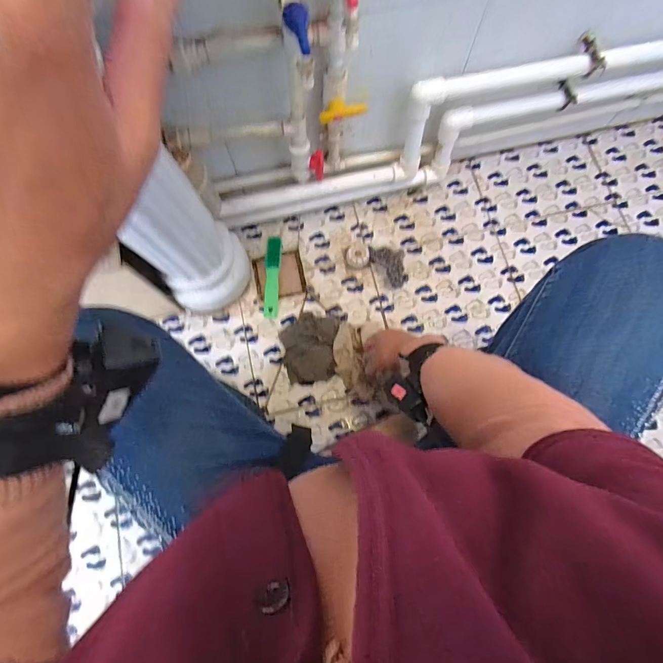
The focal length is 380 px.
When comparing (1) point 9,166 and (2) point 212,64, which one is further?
(2) point 212,64

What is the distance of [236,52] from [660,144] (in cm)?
102.0

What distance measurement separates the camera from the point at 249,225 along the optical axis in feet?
2.915

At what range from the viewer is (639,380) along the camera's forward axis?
1.130ft

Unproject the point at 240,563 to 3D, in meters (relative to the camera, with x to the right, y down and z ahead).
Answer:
(-0.048, 0.123, 0.201)

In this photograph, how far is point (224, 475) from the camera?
403 mm

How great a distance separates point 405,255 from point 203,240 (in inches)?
17.23

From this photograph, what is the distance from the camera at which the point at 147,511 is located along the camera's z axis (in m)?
0.368

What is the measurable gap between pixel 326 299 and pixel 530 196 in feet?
1.797

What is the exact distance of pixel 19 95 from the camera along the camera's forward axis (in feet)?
0.327

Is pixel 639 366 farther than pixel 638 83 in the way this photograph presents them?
No

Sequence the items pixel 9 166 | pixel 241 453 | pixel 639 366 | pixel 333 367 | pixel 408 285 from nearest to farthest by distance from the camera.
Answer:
pixel 9 166 → pixel 639 366 → pixel 241 453 → pixel 333 367 → pixel 408 285

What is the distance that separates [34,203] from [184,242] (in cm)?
51.2

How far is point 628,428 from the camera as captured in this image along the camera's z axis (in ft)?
1.159

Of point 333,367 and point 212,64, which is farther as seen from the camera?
point 333,367

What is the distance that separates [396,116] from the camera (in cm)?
73.5

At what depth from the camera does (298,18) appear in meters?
0.394

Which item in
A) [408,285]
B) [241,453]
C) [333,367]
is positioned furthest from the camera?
[408,285]

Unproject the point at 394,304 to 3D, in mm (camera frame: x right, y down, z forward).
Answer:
(138, -59, 829)

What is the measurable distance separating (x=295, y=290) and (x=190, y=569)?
2.219 ft

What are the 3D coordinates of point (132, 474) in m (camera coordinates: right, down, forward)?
(-0.190, 0.137, 0.361)

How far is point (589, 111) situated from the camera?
2.875 feet

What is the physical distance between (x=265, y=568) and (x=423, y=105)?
73.2cm
